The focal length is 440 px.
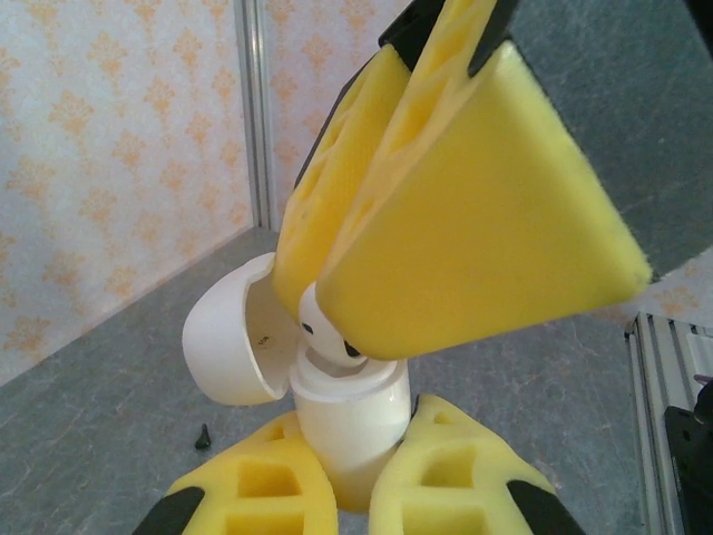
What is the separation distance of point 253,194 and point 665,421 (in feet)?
2.55

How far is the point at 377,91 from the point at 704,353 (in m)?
0.75

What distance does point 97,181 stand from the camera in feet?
1.96

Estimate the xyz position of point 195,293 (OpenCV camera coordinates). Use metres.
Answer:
(-0.253, 0.041, 0.710)

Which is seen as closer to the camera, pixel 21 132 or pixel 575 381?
pixel 21 132

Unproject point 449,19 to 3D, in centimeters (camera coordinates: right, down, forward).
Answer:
(1.5, -3.9, 6.8)

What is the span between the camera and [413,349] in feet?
0.20

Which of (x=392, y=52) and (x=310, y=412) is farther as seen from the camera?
(x=392, y=52)

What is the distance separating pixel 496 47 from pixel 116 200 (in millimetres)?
691

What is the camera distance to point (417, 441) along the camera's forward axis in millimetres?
71

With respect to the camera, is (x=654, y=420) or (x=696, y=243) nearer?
(x=696, y=243)

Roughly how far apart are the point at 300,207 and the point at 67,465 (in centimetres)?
49.8

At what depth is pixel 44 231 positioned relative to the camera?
550 millimetres

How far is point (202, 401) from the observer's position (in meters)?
0.52

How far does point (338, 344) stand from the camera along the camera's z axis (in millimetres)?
69

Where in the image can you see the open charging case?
(347, 414)

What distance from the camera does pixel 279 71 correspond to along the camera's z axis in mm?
794

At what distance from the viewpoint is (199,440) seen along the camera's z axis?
1.537 feet
